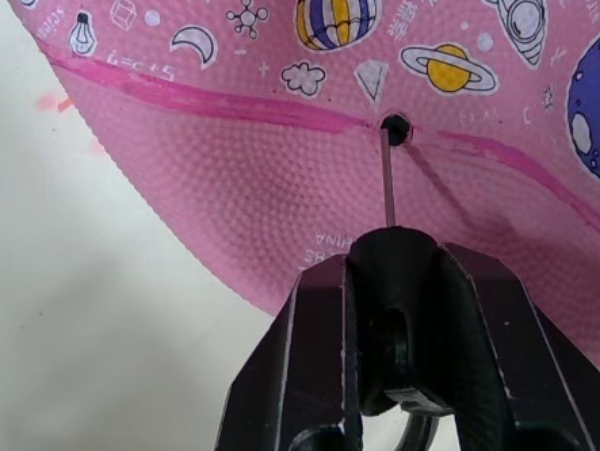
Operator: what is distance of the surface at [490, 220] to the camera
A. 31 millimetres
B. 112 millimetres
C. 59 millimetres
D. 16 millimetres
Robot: B.
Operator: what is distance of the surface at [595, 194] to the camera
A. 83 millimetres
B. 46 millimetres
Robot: A.
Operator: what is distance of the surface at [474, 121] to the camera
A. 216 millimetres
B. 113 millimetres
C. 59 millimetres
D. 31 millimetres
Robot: B.
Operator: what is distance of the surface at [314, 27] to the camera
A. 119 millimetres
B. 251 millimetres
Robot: A.
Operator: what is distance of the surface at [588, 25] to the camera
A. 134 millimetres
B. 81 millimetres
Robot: B.
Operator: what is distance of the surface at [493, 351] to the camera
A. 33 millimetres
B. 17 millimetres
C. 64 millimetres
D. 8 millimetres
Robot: C.
